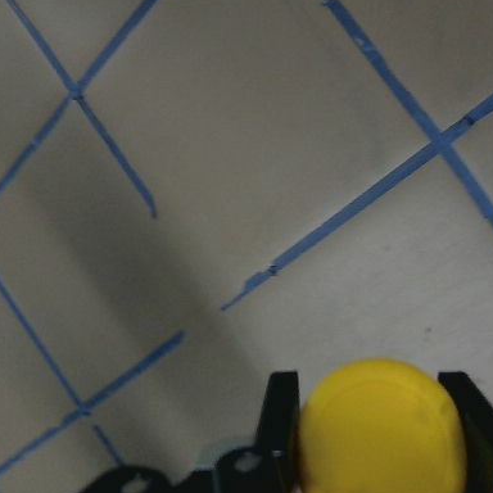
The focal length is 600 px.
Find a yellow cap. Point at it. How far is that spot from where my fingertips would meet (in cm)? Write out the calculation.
Where the fingertips would meet: at (370, 407), depth ≈ 16.0 cm
Yellow cap: at (379, 426), depth ≈ 13.3 cm
Forward = object depth - fingertip depth = 13.3 - 16.0 = -2.7 cm
Right of the fingertips ≈ 0.0 cm
Down from the fingertips ≈ -0.5 cm
Total distance = sqrt(forward^2 + right^2 + down^2) = sqrt((-2.7)^2 + 0.0^2 + (-0.5)^2) = 2.7 cm
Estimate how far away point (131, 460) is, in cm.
63.7
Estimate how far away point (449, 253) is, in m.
0.439
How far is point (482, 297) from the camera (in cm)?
43.6
